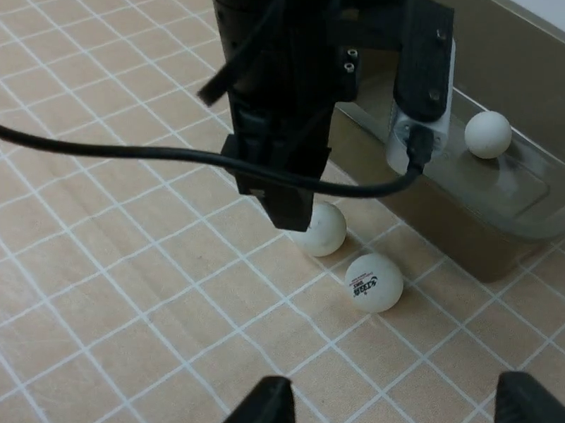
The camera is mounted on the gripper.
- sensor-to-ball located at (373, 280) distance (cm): 42.1
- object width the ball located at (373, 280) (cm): 3.7
